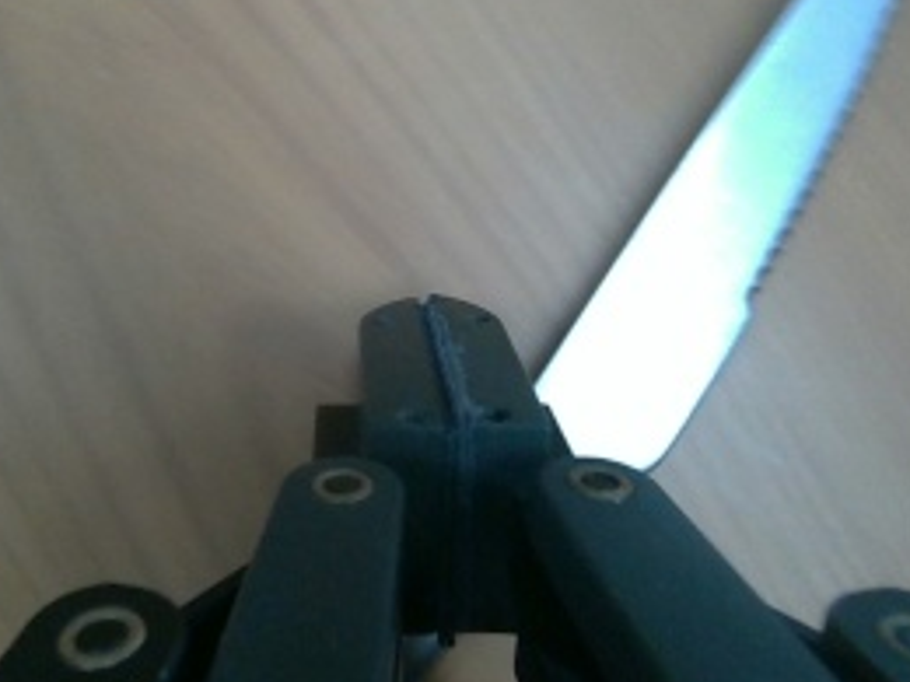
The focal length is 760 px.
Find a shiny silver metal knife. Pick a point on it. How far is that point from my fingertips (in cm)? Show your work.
Where the fingertips would meet: at (412, 362), depth ≈ 11.2 cm
Shiny silver metal knife: at (645, 347), depth ≈ 11.1 cm
Forward = object depth - fingertip depth = 11.1 - 11.2 = -0.1 cm
Right of the fingertips ≈ 3.4 cm
Down from the fingertips ≈ -0.2 cm
Straight-line distance = √(forward² + right² + down²) = √((-0.1)² + 3.4² + (-0.2)²) = 3.4 cm
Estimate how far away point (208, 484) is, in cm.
11.4
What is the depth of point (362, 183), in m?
0.12
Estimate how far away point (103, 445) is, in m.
0.12
